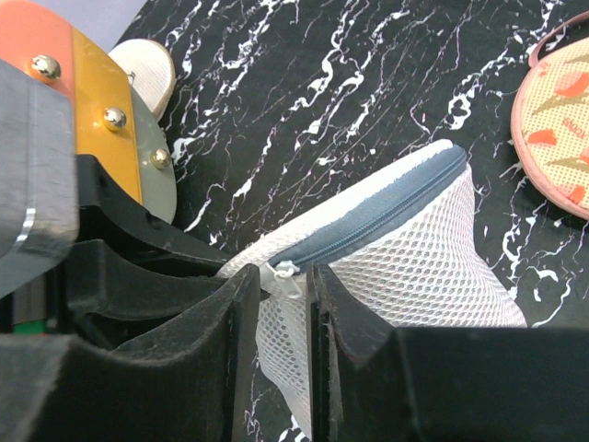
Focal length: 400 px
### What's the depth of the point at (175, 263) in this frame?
approximately 171 millimeters

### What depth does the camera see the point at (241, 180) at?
approximately 482 millimeters

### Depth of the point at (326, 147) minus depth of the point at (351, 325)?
approximately 372 millimeters

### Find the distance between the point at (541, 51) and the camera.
approximately 403 millimeters

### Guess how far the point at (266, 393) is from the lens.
approximately 383 millimeters

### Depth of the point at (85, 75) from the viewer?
approximately 385 millimeters

